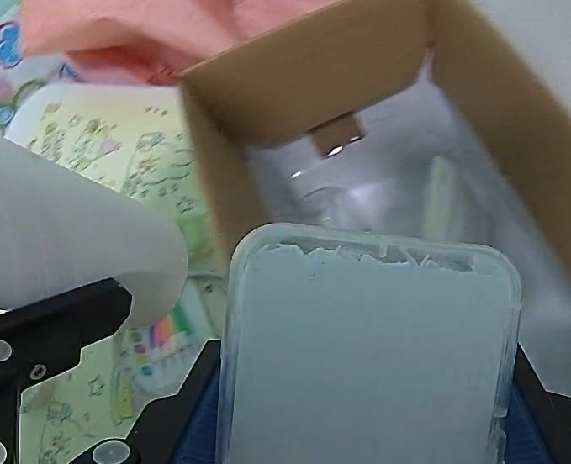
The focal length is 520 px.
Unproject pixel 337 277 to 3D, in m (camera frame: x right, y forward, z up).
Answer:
(0.011, 0.105, -0.009)

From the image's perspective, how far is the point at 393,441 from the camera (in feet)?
0.32

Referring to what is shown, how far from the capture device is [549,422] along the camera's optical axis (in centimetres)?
8.0

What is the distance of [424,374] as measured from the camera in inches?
3.88

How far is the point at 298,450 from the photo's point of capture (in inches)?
3.90

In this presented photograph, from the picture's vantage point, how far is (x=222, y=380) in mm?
104

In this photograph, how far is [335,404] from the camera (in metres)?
0.10

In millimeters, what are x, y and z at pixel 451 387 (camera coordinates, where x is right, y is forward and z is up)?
(33, 97, -31)

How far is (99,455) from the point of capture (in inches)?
3.13

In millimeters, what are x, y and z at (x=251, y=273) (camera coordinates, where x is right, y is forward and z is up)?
(-7, 109, -9)

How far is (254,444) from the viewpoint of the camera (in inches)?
3.93

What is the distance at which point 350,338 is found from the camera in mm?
102

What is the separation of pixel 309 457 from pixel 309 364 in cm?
2.0
